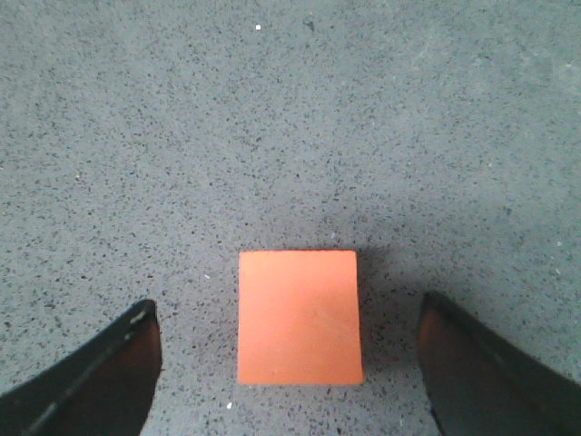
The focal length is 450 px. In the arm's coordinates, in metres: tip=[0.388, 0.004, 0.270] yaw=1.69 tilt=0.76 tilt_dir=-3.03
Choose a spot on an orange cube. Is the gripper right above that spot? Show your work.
Orange cube: pixel (300, 338)
Going straight down, the gripper lands at: (297, 360)
Offset right in the image ≈ 0.002 m
Offset up in the image ≈ 0.010 m
Image right, in the arm's axes = (cos(yaw), sin(yaw)) = (cos(1.69), sin(1.69)) = (-0.119, 0.993)
Image up, in the arm's axes = (-sin(yaw), cos(yaw)) = (-0.993, -0.119)
Move = offset right × image right + offset up × image up = 0.002 × (-0.119, 0.993) + 0.010 × (-0.993, -0.119) = (-0.010, 0.001) m
Goal = tip + move = (0.388, 0.004) + (-0.010, 0.001) = (0.378, 0.005) m
Distance to move = √((-0.010)² + 0.001²) = 0.010 m
Lined up (within 0.02 m)? 0.010 < 0.02, so yes
